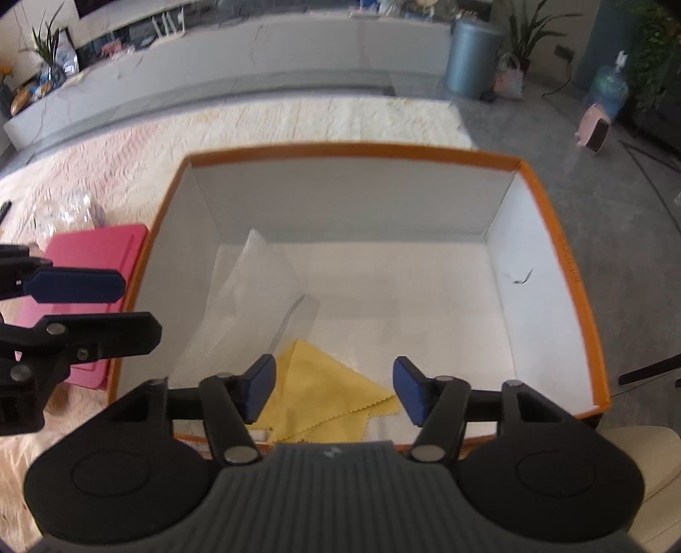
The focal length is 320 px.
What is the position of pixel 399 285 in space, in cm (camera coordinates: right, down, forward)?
(5.8, -0.2, 29.2)

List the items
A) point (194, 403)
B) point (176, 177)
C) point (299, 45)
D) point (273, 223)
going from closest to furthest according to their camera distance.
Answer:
1. point (194, 403)
2. point (176, 177)
3. point (273, 223)
4. point (299, 45)

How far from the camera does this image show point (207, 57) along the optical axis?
1186 millimetres

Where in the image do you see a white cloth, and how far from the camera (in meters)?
[256, 294], 0.242 meters

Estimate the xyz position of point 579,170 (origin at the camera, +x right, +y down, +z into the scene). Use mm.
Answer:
(1046, -501, 1015)

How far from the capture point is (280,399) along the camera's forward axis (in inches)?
9.32

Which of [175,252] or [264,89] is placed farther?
[264,89]

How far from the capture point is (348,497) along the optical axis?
47 mm

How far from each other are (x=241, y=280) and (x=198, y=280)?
0.061 metres

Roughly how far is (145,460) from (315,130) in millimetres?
445

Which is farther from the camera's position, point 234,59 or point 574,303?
point 234,59

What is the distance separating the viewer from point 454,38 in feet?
3.425

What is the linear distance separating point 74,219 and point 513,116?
5.344 feet

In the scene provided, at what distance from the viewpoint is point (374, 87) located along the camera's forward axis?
4.060 feet

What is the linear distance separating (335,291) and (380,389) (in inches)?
3.81

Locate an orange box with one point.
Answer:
[545,207]

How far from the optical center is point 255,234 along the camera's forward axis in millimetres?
218

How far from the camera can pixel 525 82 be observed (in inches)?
55.70

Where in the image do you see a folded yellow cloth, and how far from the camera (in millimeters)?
(324,404), 235 millimeters

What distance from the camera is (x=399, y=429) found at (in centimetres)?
23.0
